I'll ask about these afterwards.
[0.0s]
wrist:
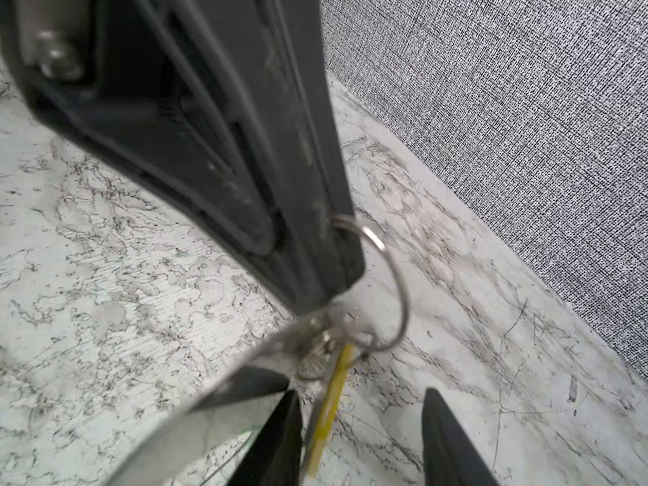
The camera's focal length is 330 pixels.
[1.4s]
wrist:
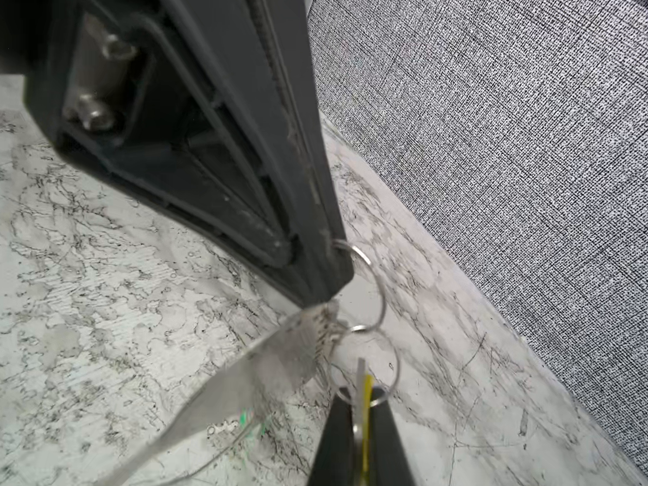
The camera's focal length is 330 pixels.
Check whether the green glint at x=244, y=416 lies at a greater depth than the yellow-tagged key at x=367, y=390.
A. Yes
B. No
A.

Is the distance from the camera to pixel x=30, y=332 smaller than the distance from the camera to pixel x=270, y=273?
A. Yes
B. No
B.

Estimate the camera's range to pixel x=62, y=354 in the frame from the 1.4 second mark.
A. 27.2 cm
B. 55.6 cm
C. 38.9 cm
A.

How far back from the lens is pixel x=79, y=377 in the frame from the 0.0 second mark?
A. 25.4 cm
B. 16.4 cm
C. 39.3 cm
A.

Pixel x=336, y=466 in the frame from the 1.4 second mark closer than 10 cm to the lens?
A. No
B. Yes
B.

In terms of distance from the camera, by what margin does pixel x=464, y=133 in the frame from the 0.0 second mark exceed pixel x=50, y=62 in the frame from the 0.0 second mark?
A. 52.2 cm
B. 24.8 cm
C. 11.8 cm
A.

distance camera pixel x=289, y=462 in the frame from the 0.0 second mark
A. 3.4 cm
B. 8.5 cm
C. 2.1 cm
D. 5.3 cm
B.

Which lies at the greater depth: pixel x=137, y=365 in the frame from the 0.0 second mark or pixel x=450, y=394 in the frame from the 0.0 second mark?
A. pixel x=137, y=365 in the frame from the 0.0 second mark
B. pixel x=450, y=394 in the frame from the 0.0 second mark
B.

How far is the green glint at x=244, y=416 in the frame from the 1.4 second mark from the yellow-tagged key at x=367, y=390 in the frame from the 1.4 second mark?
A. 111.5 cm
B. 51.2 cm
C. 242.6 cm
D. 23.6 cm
D.

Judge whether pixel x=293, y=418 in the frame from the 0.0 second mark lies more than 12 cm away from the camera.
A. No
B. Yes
A.

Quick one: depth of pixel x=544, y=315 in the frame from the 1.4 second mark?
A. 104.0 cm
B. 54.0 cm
B.

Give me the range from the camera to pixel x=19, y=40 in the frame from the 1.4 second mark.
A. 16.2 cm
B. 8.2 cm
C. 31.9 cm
B.

